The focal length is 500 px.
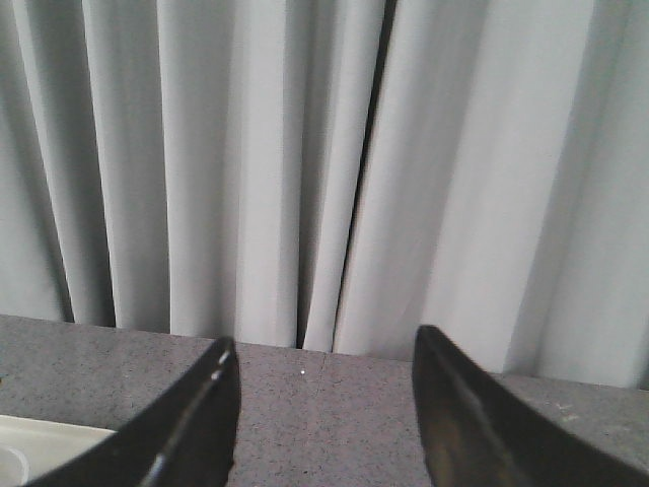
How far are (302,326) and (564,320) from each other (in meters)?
0.360

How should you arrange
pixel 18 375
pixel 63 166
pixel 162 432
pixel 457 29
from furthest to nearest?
pixel 63 166 > pixel 18 375 > pixel 457 29 > pixel 162 432

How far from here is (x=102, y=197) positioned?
0.717 m

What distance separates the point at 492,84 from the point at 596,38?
111 millimetres

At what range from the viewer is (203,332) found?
0.740 m

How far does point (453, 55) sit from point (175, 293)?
0.480m

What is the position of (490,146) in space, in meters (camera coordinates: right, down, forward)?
(0.203, -0.102, 0.603)

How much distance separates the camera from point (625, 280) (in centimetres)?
63.7

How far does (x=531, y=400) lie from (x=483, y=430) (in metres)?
0.638

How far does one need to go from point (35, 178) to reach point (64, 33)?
202 millimetres

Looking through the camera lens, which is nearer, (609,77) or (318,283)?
(609,77)

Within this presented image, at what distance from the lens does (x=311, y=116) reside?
60.9 cm

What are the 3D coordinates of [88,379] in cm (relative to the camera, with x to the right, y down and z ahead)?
(-28.9, 18.4, 62.6)

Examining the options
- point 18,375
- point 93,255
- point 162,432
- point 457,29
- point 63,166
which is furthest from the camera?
point 93,255

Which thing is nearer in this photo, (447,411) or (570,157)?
(447,411)

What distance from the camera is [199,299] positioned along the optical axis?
71.9 cm

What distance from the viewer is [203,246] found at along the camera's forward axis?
69.3cm

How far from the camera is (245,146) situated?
62.9 cm

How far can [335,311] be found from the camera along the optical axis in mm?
690

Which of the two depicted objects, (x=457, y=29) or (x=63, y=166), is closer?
(x=457, y=29)

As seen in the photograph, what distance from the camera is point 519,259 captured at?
2.057 ft

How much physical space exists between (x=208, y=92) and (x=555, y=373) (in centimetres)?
60.6

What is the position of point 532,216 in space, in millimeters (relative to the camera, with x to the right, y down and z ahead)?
(254, -18, 604)
